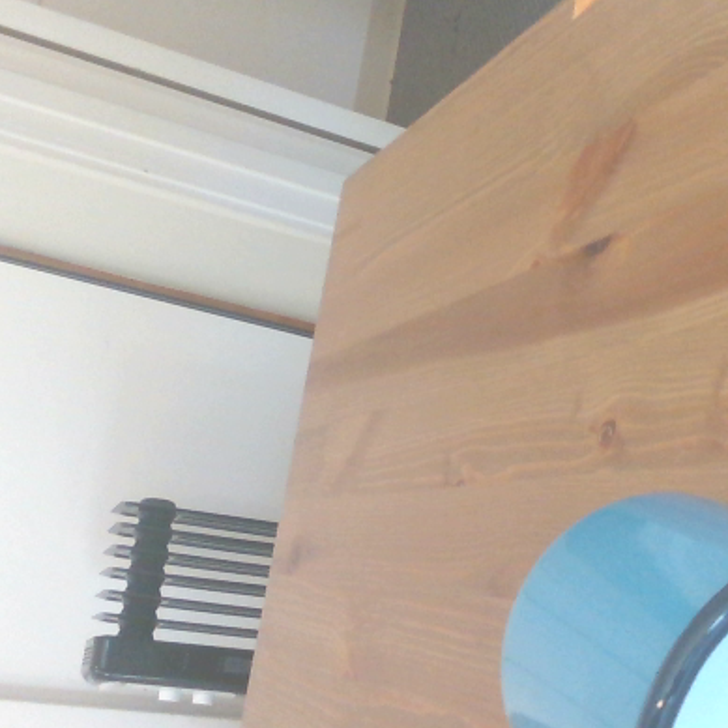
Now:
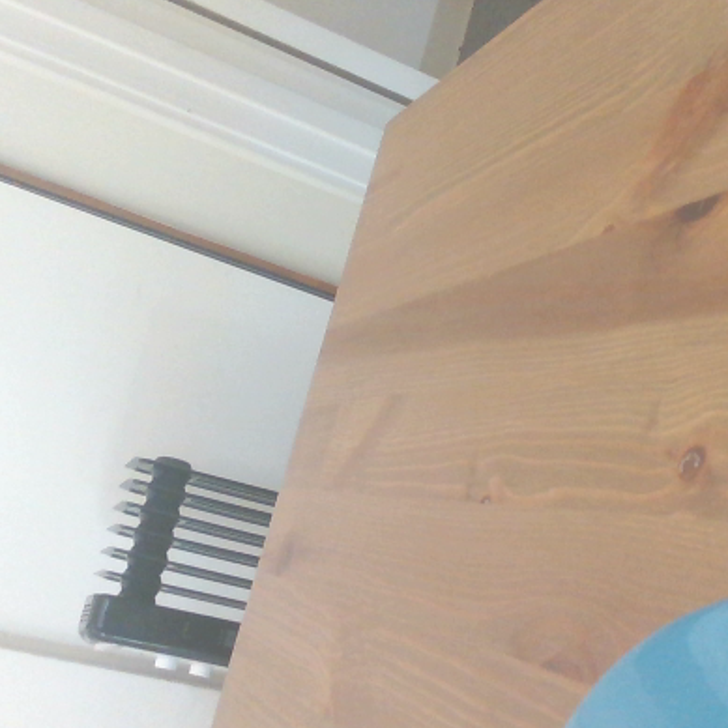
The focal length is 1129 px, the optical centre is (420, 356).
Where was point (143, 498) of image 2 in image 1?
[132, 540]
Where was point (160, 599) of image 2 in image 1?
[157, 635]
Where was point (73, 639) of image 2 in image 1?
[77, 683]
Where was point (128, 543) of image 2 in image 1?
[121, 584]
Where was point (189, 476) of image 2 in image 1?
[175, 514]
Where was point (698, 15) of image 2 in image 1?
[586, 97]
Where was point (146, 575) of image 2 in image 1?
[143, 613]
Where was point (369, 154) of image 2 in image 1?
[324, 196]
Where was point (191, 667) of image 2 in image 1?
[194, 696]
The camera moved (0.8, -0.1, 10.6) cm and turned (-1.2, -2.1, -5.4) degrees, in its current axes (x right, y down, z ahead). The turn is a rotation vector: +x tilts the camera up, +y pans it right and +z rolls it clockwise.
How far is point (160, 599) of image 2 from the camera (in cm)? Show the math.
Same point in image 1: (157, 635)
Lens distortion: small
Without the rotation = (157, 635) rotated by (1.2, 2.1, 5.4) degrees = (178, 584)
Disparity in x = 178 - 160 = 18 px
Pixels from centre = 178 - 420 = -242 px
Depth = (focal length * move right - pixels from centre * move ahead) / disparity = (1129 * 0.8 - (-242) * 10.6) / 18 = (903.2 - (-2565.2)) / 18 = 3468.4 / 18 = 192.7 cm
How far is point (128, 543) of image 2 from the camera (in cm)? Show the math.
Same point in image 1: (121, 584)
Lens distortion: small
Without the rotation = (121, 584) rotated by (1.2, 2.1, 5.4) degrees = (147, 531)
Disparity in x = 147 - 128 = 19 px
Pixels from centre = 147 - 420 = -273 px
Depth = (focal length * move right - pixels from centre * move ahead) / disparity = (1129 * 0.8 - (-273) * 10.6) / 19 = (903.2 - (-2893.8)) / 19 = 3797 / 19 = 199.8 cm
